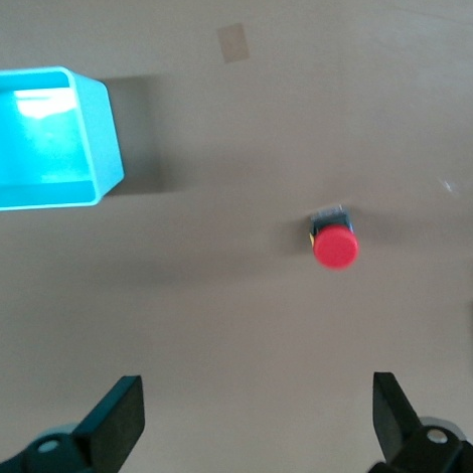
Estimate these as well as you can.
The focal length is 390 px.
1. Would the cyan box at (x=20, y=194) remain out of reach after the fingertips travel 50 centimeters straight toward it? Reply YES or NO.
NO
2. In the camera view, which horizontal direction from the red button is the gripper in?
left
